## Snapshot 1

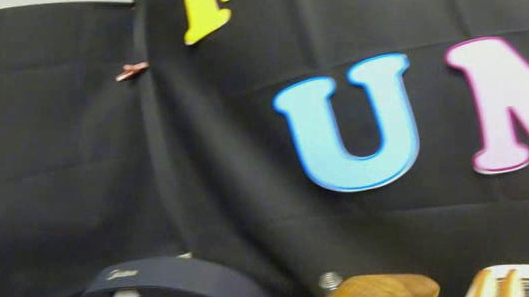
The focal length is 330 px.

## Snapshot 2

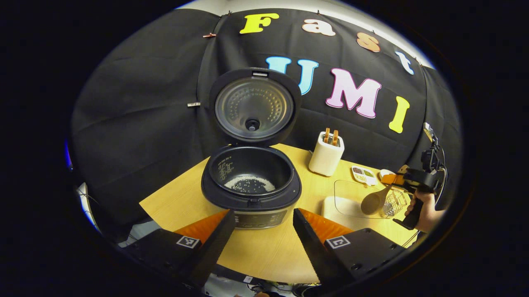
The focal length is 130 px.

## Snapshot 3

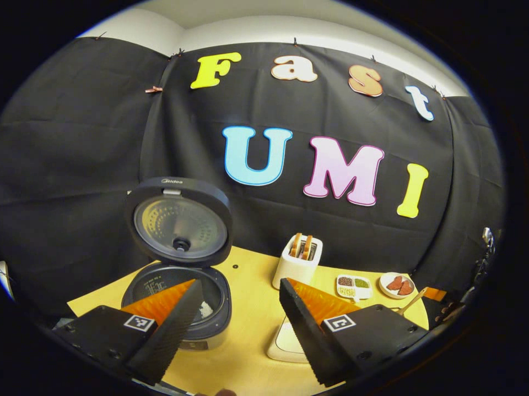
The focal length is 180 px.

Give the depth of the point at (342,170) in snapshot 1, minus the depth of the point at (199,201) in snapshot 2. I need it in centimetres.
38 cm.

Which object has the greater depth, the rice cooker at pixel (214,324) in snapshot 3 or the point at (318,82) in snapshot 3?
The point at (318,82) in snapshot 3.

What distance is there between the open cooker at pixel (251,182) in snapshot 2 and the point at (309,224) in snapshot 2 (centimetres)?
33 cm.

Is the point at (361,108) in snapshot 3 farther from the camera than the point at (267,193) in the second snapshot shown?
Yes.

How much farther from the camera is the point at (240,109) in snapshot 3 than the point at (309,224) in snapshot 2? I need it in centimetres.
69 cm.

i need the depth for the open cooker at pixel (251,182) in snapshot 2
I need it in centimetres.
42 cm.

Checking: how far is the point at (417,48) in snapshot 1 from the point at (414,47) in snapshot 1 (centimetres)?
1 cm.

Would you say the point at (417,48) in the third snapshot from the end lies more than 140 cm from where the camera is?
No.

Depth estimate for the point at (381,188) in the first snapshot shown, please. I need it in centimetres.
70 cm.

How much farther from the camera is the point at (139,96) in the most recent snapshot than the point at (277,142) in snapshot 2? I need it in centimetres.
28 cm.

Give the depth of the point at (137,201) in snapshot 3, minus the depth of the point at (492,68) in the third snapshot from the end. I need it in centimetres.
-25 cm.

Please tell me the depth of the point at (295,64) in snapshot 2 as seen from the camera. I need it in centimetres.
66 cm.

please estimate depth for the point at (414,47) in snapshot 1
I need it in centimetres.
63 cm.

